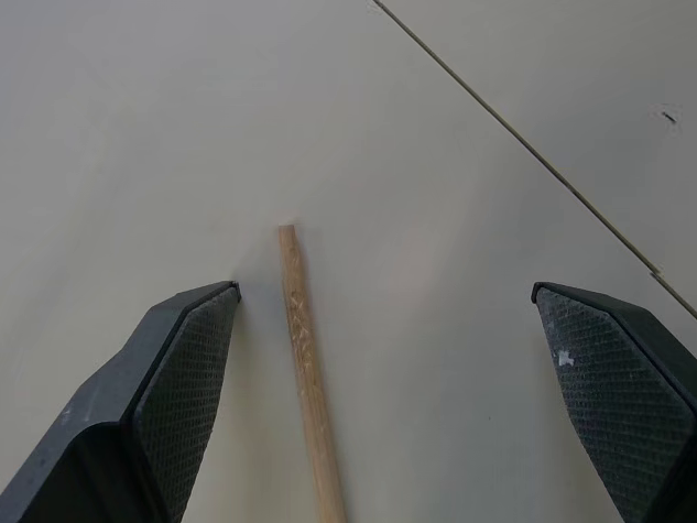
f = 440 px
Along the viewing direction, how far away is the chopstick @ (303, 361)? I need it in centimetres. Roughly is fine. 11 centimetres
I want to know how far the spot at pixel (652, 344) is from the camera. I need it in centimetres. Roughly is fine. 7 centimetres
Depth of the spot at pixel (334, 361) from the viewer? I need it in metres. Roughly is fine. 0.11 metres
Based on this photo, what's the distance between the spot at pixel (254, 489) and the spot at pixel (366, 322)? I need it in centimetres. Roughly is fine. 5 centimetres
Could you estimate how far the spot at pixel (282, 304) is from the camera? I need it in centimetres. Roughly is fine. 11 centimetres
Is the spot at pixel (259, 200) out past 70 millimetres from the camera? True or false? True
